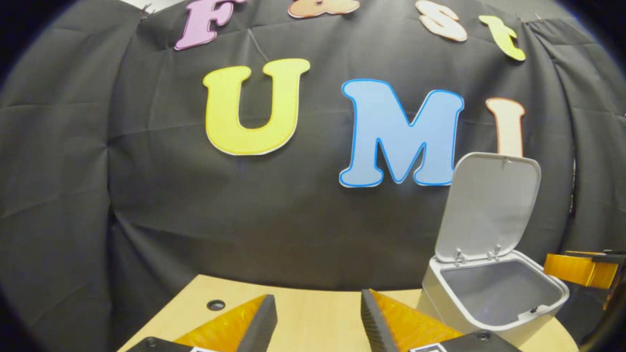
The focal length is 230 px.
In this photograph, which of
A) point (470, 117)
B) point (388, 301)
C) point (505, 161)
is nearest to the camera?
point (388, 301)

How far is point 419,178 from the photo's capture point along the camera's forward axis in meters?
0.56

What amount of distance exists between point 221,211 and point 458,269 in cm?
60.8

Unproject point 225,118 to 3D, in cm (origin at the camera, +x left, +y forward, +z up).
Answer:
(24.8, 60.7, 19.0)

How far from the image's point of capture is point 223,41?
0.62 m

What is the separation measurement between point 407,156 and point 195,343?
0.60 meters

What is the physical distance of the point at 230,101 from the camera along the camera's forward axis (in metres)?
0.61

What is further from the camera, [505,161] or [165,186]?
[165,186]

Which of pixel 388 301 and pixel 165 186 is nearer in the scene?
pixel 388 301

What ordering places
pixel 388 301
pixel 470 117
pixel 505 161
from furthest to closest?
pixel 470 117 > pixel 505 161 > pixel 388 301

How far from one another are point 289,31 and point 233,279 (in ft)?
3.10

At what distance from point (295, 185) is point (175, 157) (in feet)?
1.28

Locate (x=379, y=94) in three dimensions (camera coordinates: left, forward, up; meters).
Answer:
(-0.179, 0.571, 0.255)

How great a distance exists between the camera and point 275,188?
1.980 ft

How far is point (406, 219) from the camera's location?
0.57 metres

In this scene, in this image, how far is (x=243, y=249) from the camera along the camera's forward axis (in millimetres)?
635

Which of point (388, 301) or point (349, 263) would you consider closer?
point (388, 301)

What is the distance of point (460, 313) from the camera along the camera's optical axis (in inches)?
6.87

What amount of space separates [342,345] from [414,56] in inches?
35.85

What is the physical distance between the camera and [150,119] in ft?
2.02

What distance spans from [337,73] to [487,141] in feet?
1.65

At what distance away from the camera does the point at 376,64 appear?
0.58 m

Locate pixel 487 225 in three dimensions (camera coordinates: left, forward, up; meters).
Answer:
(-0.291, 0.290, -0.085)
